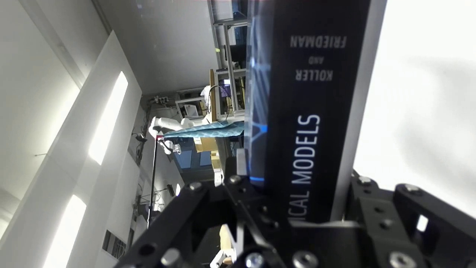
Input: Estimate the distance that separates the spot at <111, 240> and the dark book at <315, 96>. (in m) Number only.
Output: 3.72
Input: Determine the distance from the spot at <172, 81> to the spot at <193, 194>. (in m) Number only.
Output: 4.99
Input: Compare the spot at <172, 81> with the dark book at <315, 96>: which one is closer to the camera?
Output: dark book at <315, 96>
